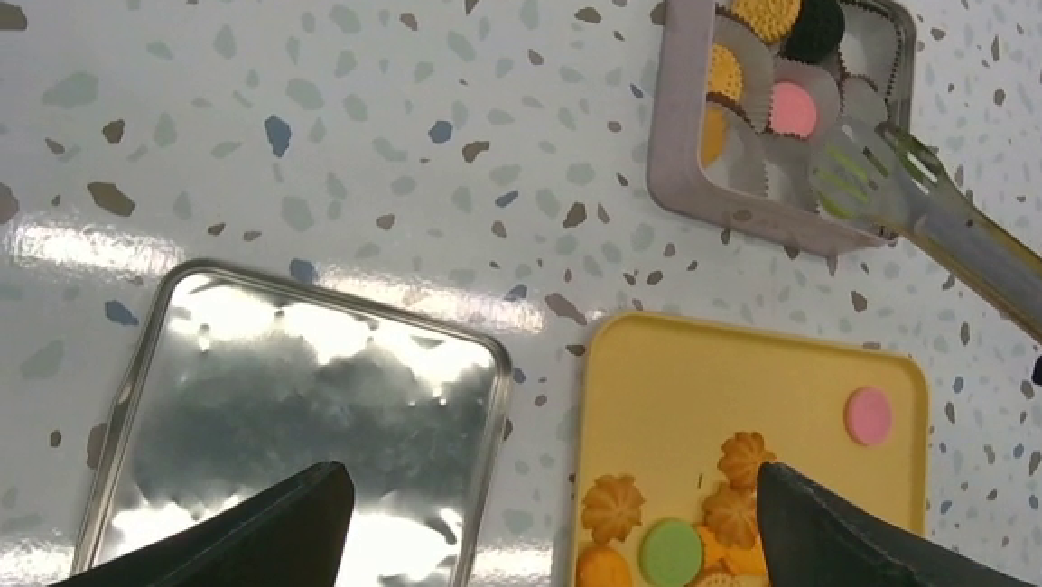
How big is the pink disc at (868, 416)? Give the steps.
Physical span ≈ 4.4 cm
Edge pixels: (868, 387), (868, 445)
Apparent span = 445 − 387 = 58 px
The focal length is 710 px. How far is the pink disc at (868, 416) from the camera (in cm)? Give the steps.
Distance from the camera = focal length × physical span ÷ apparent span = 710 × 4.4 ÷ 58 = 53.9 cm
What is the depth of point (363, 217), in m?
0.39
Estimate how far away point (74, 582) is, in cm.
8.4
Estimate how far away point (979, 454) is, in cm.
60.8
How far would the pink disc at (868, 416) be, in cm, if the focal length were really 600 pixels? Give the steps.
Distance from the camera = focal length × physical span ÷ apparent span = 600 × 4.4 ÷ 58 = 45.5 cm
